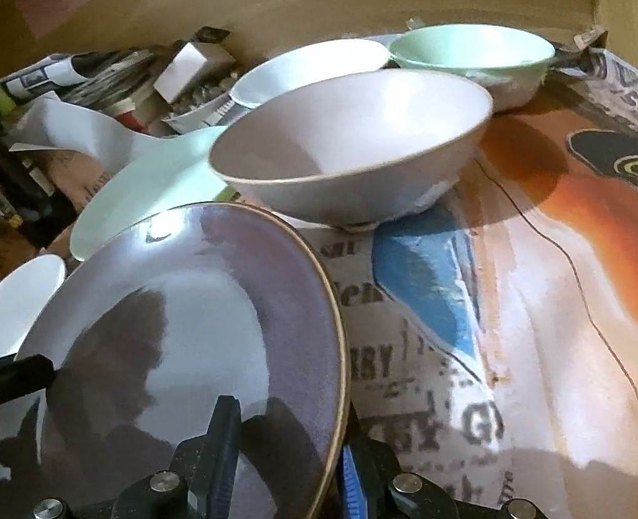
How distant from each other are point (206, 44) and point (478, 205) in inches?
14.02

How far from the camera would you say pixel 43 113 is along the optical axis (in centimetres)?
33.7

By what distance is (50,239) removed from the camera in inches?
14.54

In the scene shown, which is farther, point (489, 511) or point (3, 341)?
point (3, 341)

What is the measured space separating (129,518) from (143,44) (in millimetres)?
532

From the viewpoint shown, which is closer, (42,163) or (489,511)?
(489,511)

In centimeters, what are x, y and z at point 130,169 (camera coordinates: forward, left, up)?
(37.6, 20.1, 10.4)

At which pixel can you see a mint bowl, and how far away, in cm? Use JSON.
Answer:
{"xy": [470, 52], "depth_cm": 31.9}

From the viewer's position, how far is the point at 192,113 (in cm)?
37.6

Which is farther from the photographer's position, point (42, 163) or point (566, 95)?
point (42, 163)

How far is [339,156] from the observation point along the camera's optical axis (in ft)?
0.864

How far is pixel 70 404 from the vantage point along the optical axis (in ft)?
0.510

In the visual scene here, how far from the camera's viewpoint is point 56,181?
0.366 meters

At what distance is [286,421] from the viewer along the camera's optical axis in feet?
0.353

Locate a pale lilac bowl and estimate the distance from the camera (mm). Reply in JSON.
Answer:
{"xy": [353, 147], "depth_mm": 262}

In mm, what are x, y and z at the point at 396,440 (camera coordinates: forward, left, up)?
(115, -27, -59)

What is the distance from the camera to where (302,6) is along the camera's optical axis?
1.213 ft

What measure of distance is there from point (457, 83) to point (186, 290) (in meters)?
0.194

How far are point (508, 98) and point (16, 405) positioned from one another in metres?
0.383
